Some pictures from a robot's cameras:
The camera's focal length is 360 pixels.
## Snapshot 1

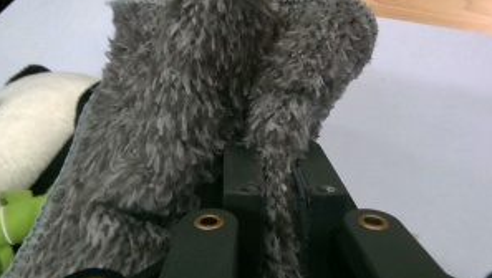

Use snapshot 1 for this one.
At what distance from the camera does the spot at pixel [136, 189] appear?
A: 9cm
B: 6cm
A
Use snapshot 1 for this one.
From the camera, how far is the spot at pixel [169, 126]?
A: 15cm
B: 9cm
B
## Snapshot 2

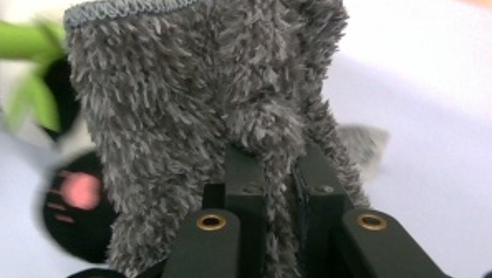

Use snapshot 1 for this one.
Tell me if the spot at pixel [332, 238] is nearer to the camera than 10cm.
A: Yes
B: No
A
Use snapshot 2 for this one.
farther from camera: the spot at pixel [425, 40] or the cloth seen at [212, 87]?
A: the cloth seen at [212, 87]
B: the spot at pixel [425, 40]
B
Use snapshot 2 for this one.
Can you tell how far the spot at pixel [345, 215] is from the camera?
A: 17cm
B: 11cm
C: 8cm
C
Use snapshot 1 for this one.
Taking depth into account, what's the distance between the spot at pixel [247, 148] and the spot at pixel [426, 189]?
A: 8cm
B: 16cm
B
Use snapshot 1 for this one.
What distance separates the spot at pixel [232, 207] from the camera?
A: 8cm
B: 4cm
A
